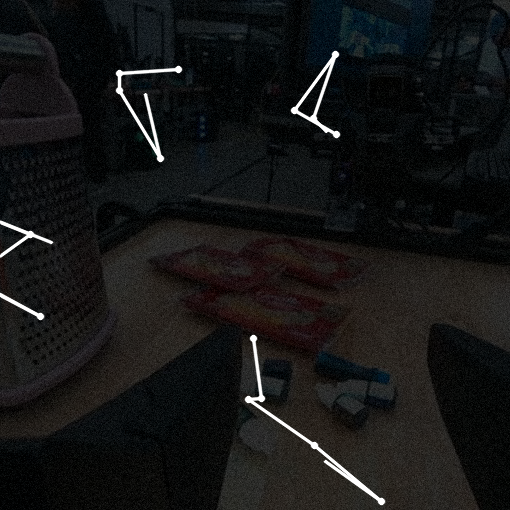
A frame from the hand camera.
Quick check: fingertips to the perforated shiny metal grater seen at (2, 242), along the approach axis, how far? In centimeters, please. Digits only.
18.5
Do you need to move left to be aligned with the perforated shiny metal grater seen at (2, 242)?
Yes.
